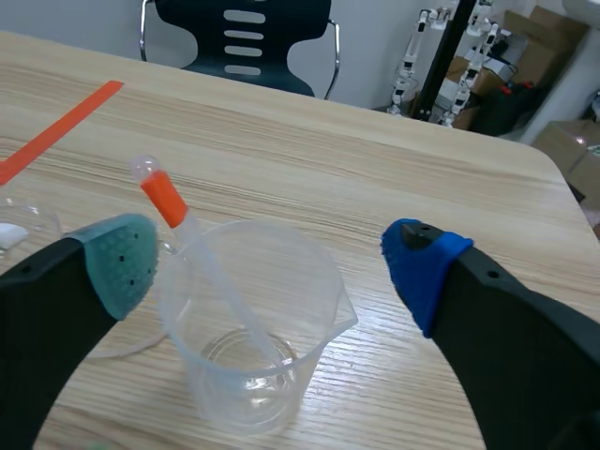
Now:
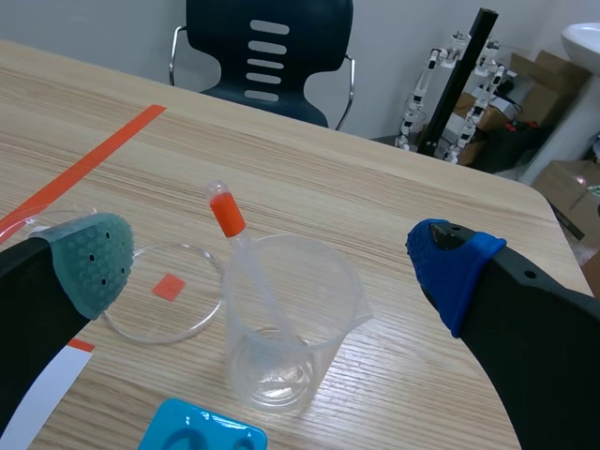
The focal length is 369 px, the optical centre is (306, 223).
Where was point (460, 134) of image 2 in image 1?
[454, 100]
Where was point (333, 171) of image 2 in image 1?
[315, 142]
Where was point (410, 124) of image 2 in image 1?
[401, 92]
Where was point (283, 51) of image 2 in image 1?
[262, 19]
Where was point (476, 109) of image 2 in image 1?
[470, 72]
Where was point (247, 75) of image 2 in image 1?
[226, 48]
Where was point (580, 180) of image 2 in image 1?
[580, 140]
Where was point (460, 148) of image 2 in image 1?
[455, 115]
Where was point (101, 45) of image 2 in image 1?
[65, 24]
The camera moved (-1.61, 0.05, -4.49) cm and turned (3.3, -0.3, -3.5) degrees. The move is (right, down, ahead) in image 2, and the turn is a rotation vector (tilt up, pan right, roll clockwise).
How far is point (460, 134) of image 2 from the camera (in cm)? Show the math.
Match in image 1: (454, 100)
Lens distortion: small
With the camera's turn undone = (454, 100) rotated by (-3.3, 0.3, 3.5) degrees = (460, 132)
Shift in y = 132 - 134 = -2 px, too small to triangulate
Estimated depth: about 177.6 cm
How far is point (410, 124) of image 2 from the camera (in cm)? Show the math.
Match in image 1: (401, 92)
Lens distortion: small
With the camera's turn undone = (401, 92) rotated by (-3.3, 0.3, 3.5) degrees = (408, 121)
Shift in y = 121 - 124 = -3 px, too small to triangulate
Estimated depth: about 176.5 cm
